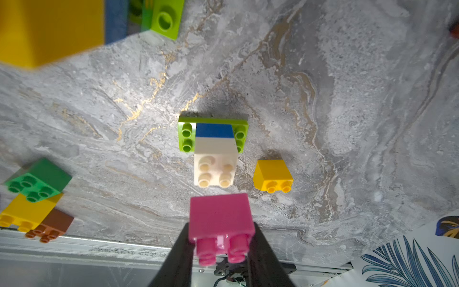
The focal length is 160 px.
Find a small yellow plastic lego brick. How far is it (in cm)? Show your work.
Position in the image: (273, 178)
Edges: (272, 160), (273, 192)
Size in the image = √((273 − 272)² + (192 − 160)²) = 32 px
True size ≈ 3.5 cm
Depth = focal length × true size / size in the image = 160 × 3.5 / 32 = 17.5 cm
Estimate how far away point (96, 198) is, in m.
0.20
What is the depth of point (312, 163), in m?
0.20
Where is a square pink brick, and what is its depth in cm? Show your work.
Position in the image: (222, 227)
Edges: (188, 232), (254, 227)
Size in the image = √((254 − 188)² + (232 − 227)²) = 66 px
True size ≈ 3.3 cm
Depth = focal length × true size / size in the image = 160 × 3.3 / 66 = 8.0 cm
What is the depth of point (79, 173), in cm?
17.5
